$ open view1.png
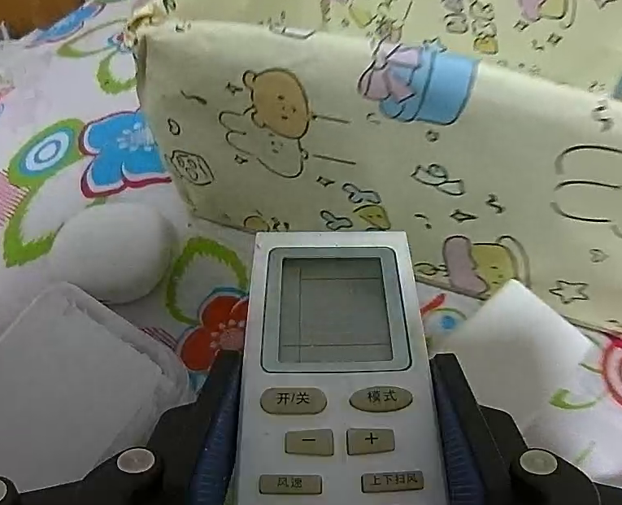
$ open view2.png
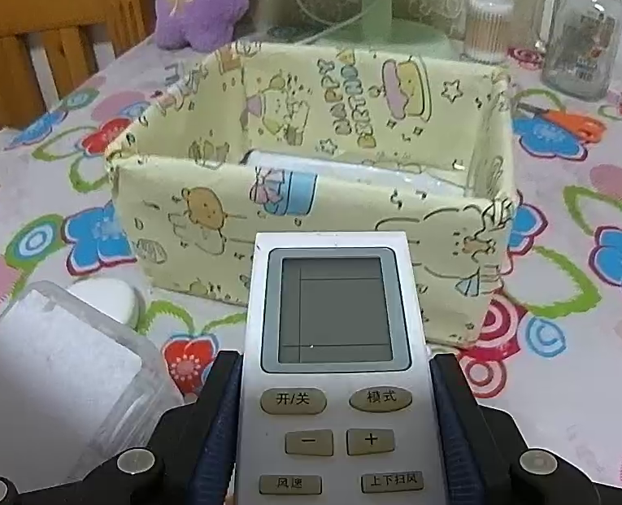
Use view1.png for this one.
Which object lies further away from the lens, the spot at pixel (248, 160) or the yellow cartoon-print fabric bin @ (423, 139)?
the spot at pixel (248, 160)
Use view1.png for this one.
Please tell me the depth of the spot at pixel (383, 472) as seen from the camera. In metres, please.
0.093 meters
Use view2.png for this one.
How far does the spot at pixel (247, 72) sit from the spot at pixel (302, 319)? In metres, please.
0.264 meters
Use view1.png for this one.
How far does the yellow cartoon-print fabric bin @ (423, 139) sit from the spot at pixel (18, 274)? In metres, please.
0.192 meters
